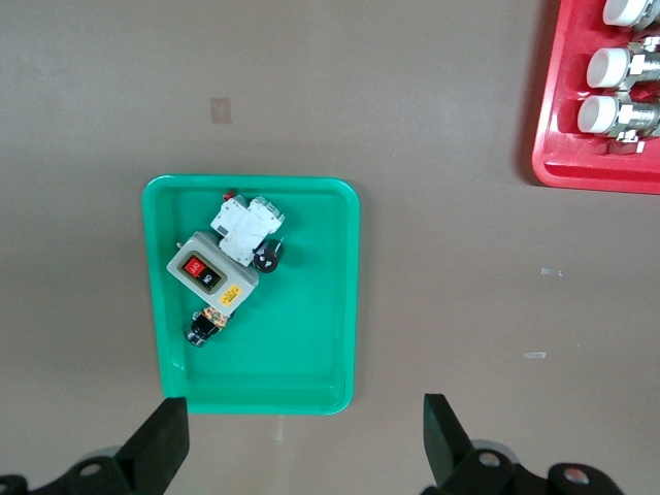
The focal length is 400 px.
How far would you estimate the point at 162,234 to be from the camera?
1.618 feet

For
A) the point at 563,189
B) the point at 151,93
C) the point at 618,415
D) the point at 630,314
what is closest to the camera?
the point at 151,93

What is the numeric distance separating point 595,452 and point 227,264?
63.4 centimetres

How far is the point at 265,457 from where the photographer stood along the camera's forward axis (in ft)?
2.04

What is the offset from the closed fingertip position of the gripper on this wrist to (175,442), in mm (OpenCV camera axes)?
(-45, 5, -26)

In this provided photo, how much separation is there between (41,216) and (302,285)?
348mm

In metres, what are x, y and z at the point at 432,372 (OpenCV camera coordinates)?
(0.145, 0.176, 0.582)

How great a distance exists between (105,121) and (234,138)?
0.512 feet

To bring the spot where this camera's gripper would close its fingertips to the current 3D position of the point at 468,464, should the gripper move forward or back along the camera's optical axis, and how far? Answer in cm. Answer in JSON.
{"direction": "back", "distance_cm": 6.1}

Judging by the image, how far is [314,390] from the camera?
58.0cm

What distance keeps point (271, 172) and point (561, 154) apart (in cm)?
36.0

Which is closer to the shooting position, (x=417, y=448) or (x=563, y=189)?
(x=563, y=189)

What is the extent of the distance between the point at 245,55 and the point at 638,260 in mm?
572

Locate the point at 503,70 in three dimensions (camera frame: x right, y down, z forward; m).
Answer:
(0.201, -0.214, 0.467)

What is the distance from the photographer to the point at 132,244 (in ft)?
1.72

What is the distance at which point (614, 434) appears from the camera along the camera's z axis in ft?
2.01

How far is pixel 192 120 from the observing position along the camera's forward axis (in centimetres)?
47.9

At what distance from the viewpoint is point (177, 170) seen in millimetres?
496

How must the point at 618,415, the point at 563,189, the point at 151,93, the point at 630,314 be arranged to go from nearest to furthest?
1. the point at 151,93
2. the point at 563,189
3. the point at 630,314
4. the point at 618,415

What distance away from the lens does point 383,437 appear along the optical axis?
2.012ft

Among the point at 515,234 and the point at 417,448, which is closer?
the point at 515,234

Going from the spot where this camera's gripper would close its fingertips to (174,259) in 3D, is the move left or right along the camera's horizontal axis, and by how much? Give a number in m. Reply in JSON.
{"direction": "left", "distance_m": 0.177}

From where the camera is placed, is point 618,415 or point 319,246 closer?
point 319,246

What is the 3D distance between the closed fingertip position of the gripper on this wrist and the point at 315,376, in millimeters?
431

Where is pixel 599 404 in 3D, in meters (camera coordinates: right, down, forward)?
(0.403, 0.231, 0.599)

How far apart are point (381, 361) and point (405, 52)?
1.332 feet

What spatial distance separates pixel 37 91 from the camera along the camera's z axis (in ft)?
1.54
